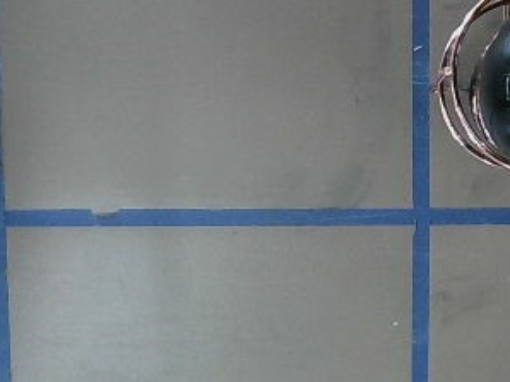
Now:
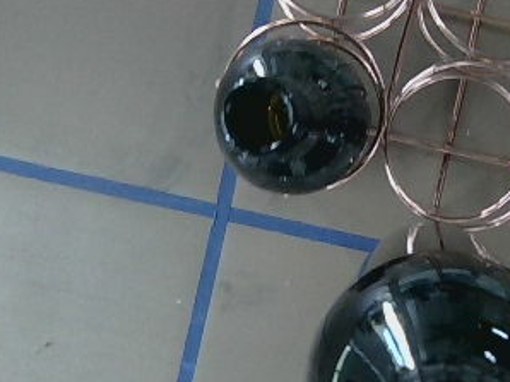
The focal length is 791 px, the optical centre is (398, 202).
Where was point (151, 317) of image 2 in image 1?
[368, 348]
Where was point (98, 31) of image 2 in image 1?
[242, 47]
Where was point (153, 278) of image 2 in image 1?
[361, 305]
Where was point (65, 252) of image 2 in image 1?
[260, 298]
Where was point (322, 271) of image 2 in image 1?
out of view
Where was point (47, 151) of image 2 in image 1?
[215, 192]
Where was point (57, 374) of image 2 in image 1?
out of view
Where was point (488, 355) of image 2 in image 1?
out of view
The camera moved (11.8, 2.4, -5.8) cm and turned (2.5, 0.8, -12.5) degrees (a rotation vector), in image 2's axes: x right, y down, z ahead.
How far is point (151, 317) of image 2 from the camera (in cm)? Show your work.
Match in image 1: (368, 348)
Lens distortion: small
With the camera's turn undone = (368, 348) rotated by (-2.5, -0.8, 12.5) degrees = (322, 373)
Shift in x = 322 - 151 = 171 px
Pixels from centre = 322 - 398 = -76 px
Depth = (focal length * move right - pixels from centre * move ahead) / shift = (791 * 11.8 - (-76) * (-5.8)) / 171 = (9333.8 - 440.8) / 171 = 8893 / 171 = 52.0 cm
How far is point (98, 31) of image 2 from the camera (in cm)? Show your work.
Match in image 1: (242, 47)
Lens distortion: small
With the camera's turn undone = (242, 47) rotated by (-2.5, -0.8, 12.5) degrees = (265, 51)
Shift in x = 265 - 98 = 167 px
Pixels from centre = 265 - 398 = -133 px
Depth = (focal length * move right - pixels from centre * move ahead) / shift = (791 * 11.8 - (-133) * (-5.8)) / 167 = (9333.8 - 771.4) / 167 = 8562.4 / 167 = 51.3 cm
